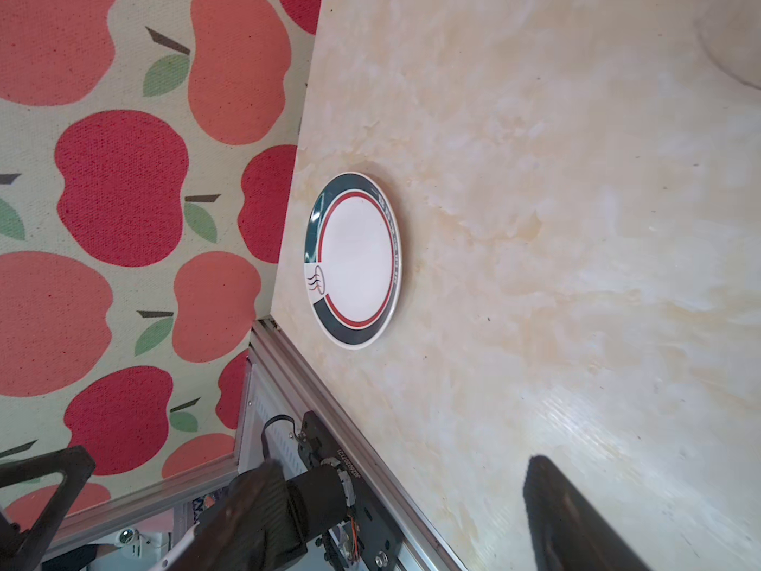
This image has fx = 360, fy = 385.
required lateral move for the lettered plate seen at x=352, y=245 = left
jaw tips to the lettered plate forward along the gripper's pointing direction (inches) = 13
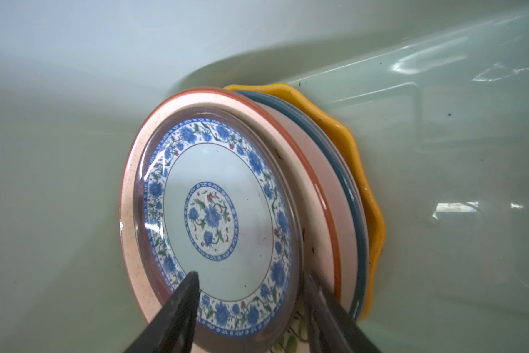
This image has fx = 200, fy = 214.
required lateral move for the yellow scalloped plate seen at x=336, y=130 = right
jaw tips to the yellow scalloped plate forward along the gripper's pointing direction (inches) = 2
